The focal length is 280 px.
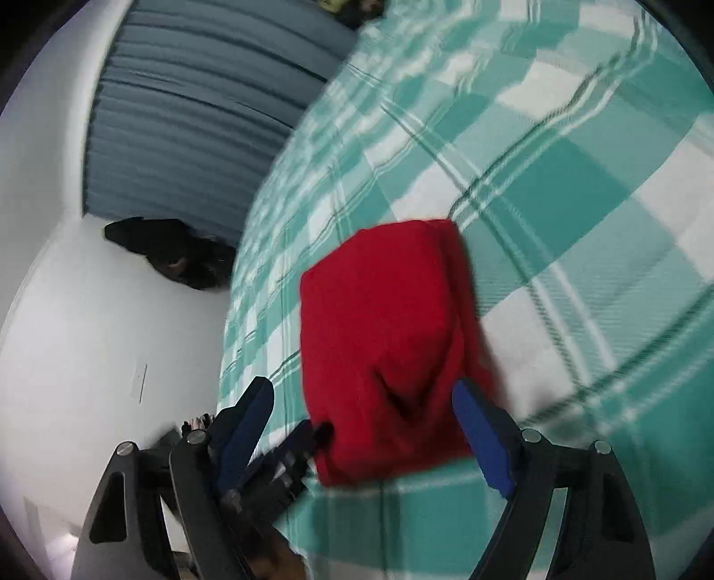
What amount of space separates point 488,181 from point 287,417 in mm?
347

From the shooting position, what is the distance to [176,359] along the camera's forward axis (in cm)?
185.1

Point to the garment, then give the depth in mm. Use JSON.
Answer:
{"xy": [379, 338], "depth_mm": 198}

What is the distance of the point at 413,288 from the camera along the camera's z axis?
0.193m

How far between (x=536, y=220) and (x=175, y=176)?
103.03 inches

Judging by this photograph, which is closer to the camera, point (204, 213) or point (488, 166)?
point (488, 166)

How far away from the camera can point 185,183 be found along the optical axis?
1.876 m

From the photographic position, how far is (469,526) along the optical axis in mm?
115

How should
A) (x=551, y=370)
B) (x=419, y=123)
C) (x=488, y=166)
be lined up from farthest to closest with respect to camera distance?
(x=419, y=123) → (x=488, y=166) → (x=551, y=370)

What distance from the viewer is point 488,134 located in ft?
0.616

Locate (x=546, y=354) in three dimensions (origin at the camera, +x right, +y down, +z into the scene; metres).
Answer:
(0.100, 0.025, 0.122)

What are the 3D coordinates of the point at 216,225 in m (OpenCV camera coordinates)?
(-1.381, -0.775, 2.300)

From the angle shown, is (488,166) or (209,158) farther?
(209,158)

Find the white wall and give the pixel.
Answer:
(111, 357)

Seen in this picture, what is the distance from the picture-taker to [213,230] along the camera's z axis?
233.5 cm

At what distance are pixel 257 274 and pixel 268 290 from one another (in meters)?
0.159

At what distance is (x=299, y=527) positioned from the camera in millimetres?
238

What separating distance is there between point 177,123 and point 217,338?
188.9cm

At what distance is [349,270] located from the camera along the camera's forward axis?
268 mm
